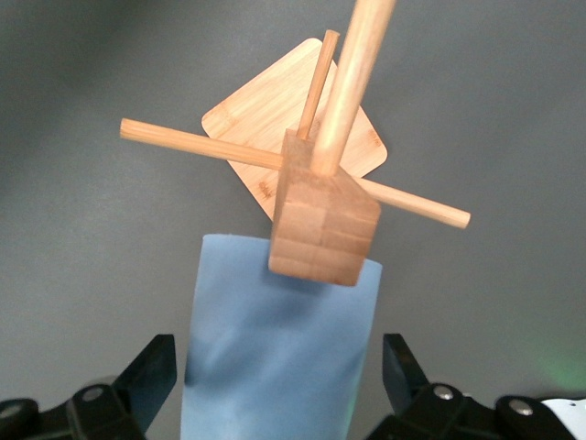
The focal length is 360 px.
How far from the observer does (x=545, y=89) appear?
407 millimetres

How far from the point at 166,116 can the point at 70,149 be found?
0.12 m

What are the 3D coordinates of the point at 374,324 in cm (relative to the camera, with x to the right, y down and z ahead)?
(11.0, 14.2, 48.8)

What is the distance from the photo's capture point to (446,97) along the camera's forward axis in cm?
40.7

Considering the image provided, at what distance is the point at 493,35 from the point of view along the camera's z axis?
1.279ft

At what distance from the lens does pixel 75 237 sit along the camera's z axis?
0.44 m

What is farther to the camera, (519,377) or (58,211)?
(519,377)

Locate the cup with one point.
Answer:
(279, 339)

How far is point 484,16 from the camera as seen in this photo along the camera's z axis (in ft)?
1.26

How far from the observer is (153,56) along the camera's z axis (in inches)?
15.27

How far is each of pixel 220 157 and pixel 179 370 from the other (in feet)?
1.37

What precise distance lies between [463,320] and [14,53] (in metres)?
0.64

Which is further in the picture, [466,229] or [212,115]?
[466,229]

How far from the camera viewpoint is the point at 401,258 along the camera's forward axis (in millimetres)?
462

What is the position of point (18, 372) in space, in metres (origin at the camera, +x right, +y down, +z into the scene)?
(-0.391, 0.214, 0.497)

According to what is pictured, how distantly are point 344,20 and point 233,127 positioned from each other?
0.17 m

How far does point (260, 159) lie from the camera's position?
7.65 inches

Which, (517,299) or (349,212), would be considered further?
(517,299)
